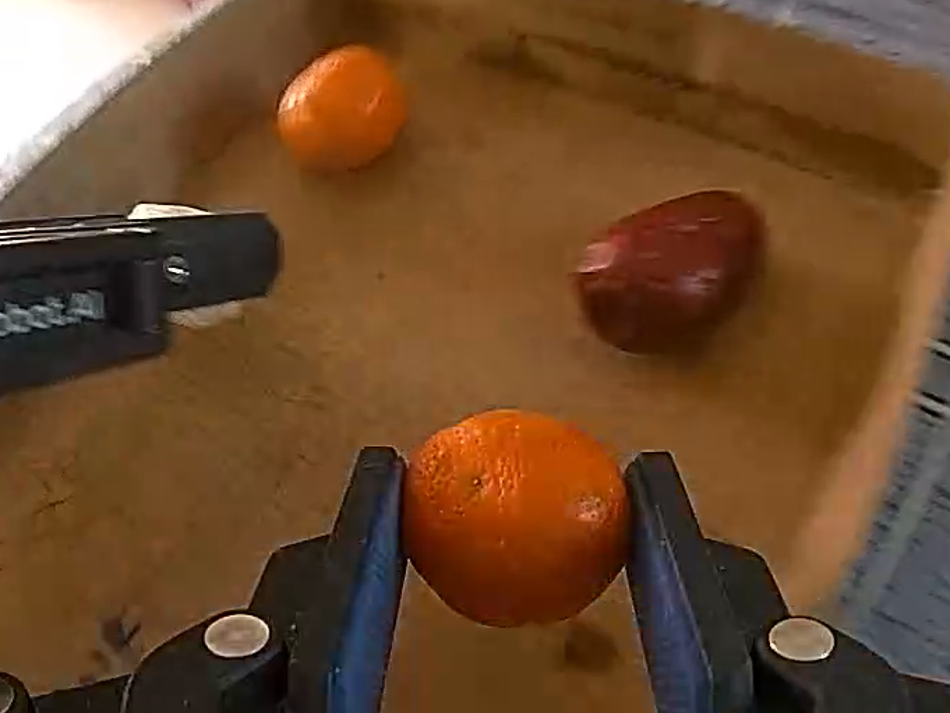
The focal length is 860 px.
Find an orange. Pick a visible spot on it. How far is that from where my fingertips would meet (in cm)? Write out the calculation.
Where the fingertips would meet: pixel (513, 487), depth ≈ 12.9 cm
Orange: pixel (516, 507), depth ≈ 10.2 cm
Ahead = object depth - fingertip depth = 10.2 - 12.9 = -2.7 cm
Right of the fingertips ≈ 0.0 cm
Down from the fingertips ≈ -0.5 cm
Straight-line distance = √(ahead² + right² + down²) = √((-2.7)² + 0.0² + (-0.5)²) = 2.7 cm
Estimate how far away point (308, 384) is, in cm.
19.1
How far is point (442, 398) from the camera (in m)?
0.18
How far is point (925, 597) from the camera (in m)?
0.15
